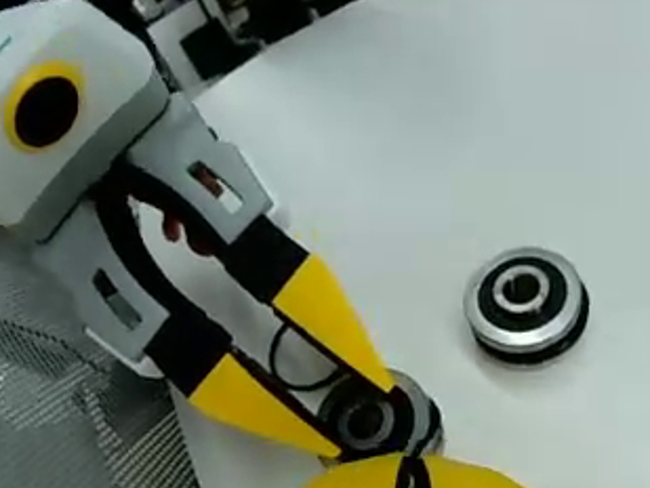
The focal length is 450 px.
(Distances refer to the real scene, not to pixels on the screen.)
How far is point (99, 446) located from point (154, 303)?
122 mm

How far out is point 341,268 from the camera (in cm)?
22.3

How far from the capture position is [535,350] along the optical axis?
12.9cm

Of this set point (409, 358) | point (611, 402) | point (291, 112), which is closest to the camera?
point (611, 402)

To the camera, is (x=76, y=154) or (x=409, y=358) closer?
(x=76, y=154)

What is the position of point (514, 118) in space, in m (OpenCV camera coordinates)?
(0.111, -0.076, 0.240)

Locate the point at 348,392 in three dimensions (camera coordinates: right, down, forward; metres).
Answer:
(0.007, 0.051, 0.147)

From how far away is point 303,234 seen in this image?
0.26m

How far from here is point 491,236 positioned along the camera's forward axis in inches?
7.41

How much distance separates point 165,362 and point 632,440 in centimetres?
14.9

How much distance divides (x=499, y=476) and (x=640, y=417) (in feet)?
0.20

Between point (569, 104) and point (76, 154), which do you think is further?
point (569, 104)

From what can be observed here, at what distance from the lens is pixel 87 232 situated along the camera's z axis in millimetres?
145

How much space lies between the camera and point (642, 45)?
233 mm

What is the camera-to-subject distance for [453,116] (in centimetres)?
27.1

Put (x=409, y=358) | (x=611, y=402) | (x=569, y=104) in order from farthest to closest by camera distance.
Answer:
(x=569, y=104) > (x=409, y=358) > (x=611, y=402)

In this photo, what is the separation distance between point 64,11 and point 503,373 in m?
0.20

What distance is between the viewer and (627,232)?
151 mm

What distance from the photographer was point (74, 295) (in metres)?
0.14

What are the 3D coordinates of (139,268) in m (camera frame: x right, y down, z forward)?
(-0.068, 0.009, 0.153)

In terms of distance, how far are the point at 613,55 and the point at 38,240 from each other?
0.34 meters

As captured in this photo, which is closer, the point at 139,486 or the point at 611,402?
the point at 611,402

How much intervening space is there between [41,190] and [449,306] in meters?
0.16
